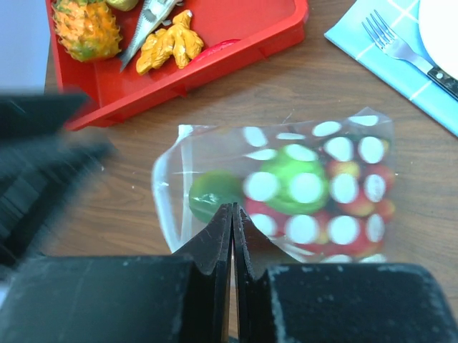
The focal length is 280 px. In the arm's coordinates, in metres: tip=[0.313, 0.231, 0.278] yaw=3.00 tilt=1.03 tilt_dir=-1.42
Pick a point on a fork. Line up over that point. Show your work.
Fork: pixel (388, 42)
Spot straight below the gripper: (316, 204)
Error right in the picture ≈ 0.097 m
Error up in the picture ≈ 0.201 m
Picture right, in the arm's axes = (cos(yaw), sin(yaw)) = (cos(3.00), sin(3.00)) = (-0.990, 0.141)
Picture up, in the arm's axes = (-sin(yaw), cos(yaw)) = (-0.141, -0.990)
Move = error right × picture right + error up × picture up = 0.097 × (-0.990, 0.141) + 0.201 × (-0.141, -0.990) = (-0.124, -0.185) m
Goal = tip + move = (0.313, 0.231) + (-0.124, -0.185) = (0.189, 0.046) m
Length of the move = √((-0.124)² + (-0.185)²) = 0.223 m
Lined up before moving (within 0.02 m)? 0.223 ≥ 0.02, so no
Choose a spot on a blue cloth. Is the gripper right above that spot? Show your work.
Blue cloth: pixel (348, 35)
Spot straight below the gripper: (316, 204)
Error right in the picture ≈ 0.052 m
Error up in the picture ≈ 0.219 m
Picture right, in the arm's axes = (cos(yaw), sin(yaw)) = (cos(3.00), sin(3.00)) = (-0.990, 0.141)
Picture up, in the arm's axes = (-sin(yaw), cos(yaw)) = (-0.141, -0.990)
Move = error right × picture right + error up × picture up = 0.052 × (-0.990, 0.141) + 0.219 × (-0.141, -0.990) = (-0.082, -0.209) m
Goal = tip + move = (0.313, 0.231) + (-0.082, -0.209) = (0.231, 0.022) m
Length of the move = √((-0.082)² + (-0.209)²) = 0.225 m
Lined up (within 0.02 m)? 0.225 ≥ 0.02, so no
